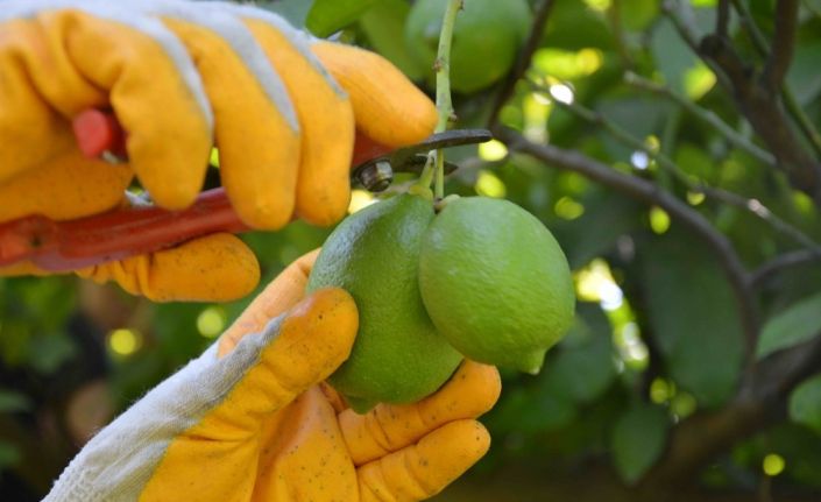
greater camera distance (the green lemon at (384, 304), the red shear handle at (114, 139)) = green lemon
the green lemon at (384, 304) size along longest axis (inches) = 3.1
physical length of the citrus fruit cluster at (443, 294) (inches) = 4.0
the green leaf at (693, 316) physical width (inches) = 2.0
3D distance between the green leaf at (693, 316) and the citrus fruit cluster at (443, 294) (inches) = 16.5
